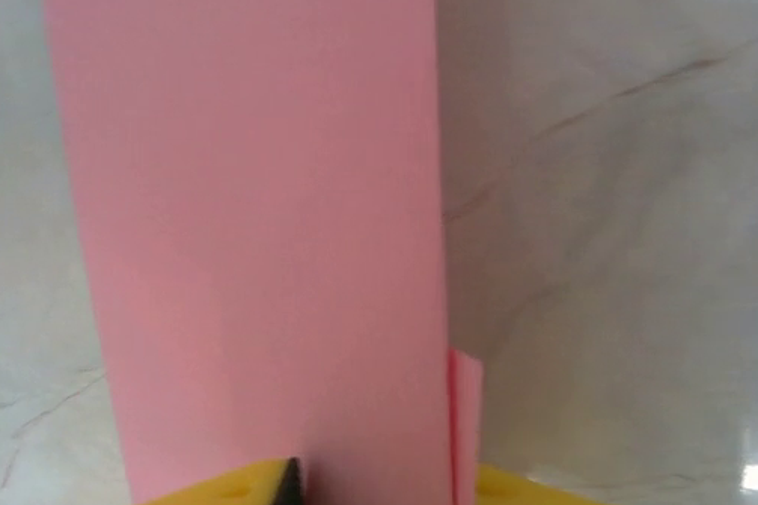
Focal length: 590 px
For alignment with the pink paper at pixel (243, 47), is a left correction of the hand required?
Yes.
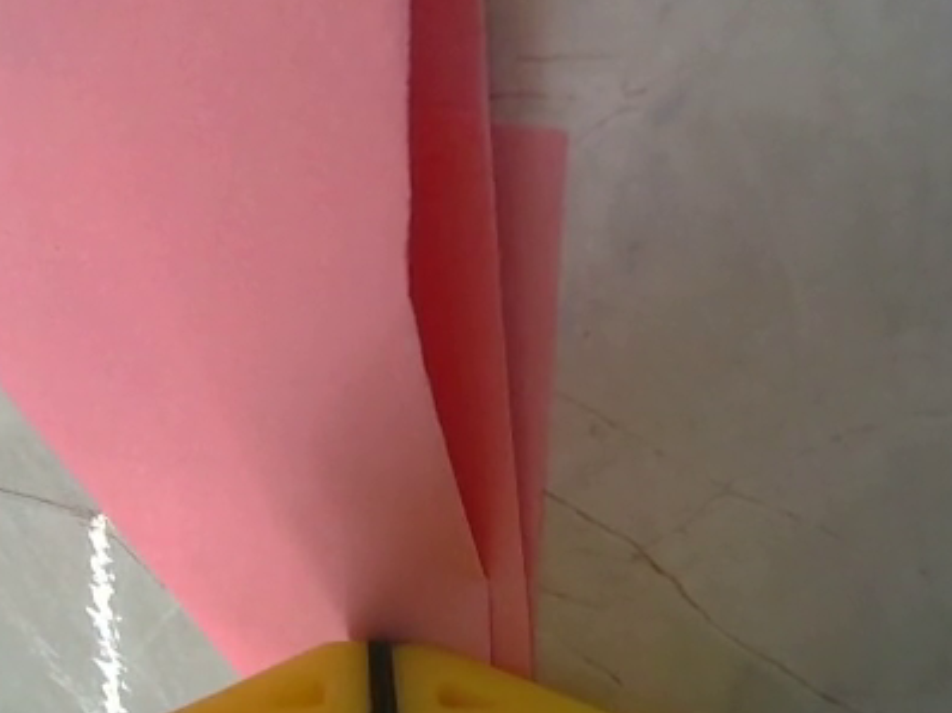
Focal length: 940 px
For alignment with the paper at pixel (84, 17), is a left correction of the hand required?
Yes.
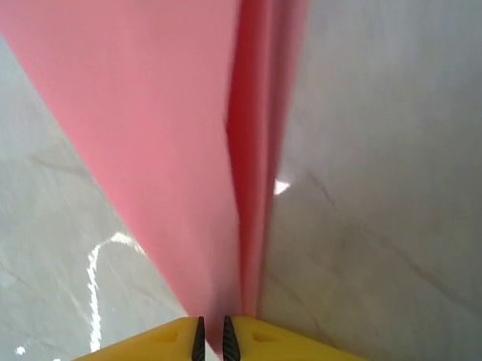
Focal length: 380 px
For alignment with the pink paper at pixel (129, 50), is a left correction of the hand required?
Yes.
